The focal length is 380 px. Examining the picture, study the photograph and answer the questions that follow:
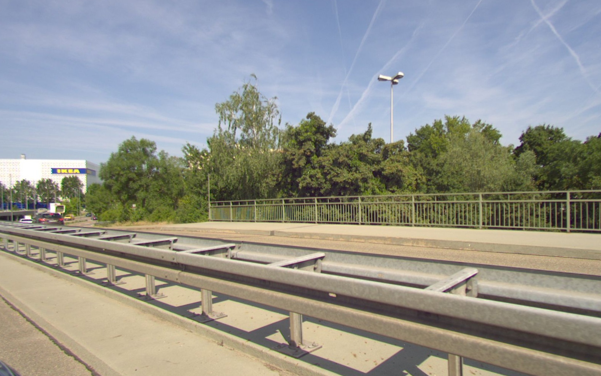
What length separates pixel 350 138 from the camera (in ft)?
60.9

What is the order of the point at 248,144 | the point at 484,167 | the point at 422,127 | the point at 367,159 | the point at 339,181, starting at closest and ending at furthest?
1. the point at 339,181
2. the point at 367,159
3. the point at 248,144
4. the point at 484,167
5. the point at 422,127

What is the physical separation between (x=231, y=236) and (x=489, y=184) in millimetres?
28198

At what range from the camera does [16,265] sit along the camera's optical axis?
8.77 m

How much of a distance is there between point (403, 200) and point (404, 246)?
6.81 metres

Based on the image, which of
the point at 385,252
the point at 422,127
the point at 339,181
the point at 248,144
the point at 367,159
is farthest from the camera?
the point at 422,127

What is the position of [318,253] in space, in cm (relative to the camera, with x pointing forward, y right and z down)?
(1002, 50, 168)

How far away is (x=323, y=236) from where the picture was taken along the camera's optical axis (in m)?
13.3

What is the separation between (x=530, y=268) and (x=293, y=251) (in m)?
5.75

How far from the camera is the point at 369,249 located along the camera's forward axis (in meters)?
10.4

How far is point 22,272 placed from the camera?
7698 millimetres

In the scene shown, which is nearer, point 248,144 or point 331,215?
point 331,215

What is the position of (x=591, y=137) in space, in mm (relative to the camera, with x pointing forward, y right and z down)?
(38467, 30526, -5180)

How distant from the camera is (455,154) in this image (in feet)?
126

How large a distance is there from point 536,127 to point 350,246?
54393 mm

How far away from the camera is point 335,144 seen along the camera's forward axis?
67.1 feet

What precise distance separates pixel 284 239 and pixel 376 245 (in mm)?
4085

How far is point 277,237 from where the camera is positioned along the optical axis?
1478 cm

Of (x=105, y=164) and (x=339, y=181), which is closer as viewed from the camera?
(x=339, y=181)

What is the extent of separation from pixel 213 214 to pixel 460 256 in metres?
20.9

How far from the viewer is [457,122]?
4960 centimetres

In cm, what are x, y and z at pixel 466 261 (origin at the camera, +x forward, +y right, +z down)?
(777, 348, 151)
